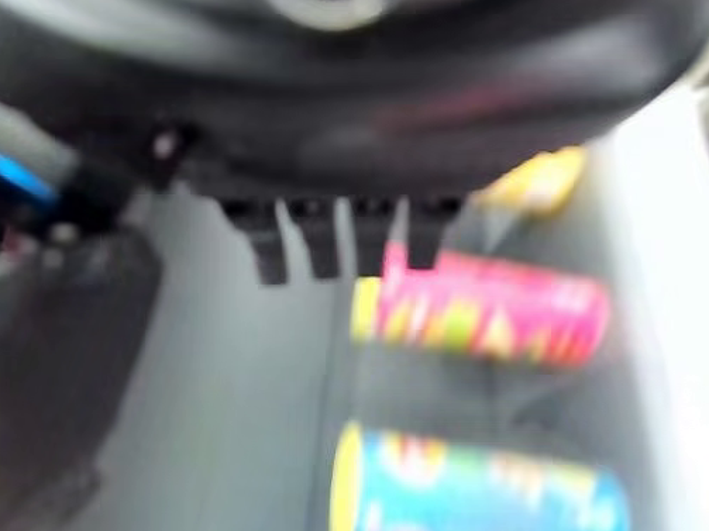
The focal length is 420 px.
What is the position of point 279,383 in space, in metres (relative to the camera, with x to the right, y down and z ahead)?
(-0.078, 0.124, 0.441)

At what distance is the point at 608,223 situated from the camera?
314 mm

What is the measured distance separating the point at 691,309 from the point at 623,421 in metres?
0.090

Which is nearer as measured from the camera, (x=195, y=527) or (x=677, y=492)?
(x=677, y=492)

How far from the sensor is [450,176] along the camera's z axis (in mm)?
70

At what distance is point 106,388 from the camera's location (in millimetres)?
124

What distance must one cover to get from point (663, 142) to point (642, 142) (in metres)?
0.016

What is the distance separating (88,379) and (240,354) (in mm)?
346

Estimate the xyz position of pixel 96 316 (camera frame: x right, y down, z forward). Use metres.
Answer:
(-0.066, 0.013, 0.111)

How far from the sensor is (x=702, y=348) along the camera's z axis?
0.226m

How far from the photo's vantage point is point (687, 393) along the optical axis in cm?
22.9

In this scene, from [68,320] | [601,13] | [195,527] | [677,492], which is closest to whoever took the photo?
[601,13]

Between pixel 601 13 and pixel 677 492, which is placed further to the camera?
pixel 677 492

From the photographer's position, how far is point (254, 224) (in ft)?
0.317

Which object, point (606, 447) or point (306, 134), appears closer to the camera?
point (306, 134)

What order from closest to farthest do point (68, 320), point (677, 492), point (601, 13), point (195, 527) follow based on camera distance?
point (601, 13)
point (68, 320)
point (677, 492)
point (195, 527)

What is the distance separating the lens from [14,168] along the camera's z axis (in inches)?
4.10

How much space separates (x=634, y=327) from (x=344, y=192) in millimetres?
281

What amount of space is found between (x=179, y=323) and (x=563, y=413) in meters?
0.385

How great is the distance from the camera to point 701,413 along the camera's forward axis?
0.219 m

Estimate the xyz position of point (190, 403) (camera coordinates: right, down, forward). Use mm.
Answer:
(-164, 139, 427)

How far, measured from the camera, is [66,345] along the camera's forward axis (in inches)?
4.18

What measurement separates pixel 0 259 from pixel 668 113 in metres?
0.358
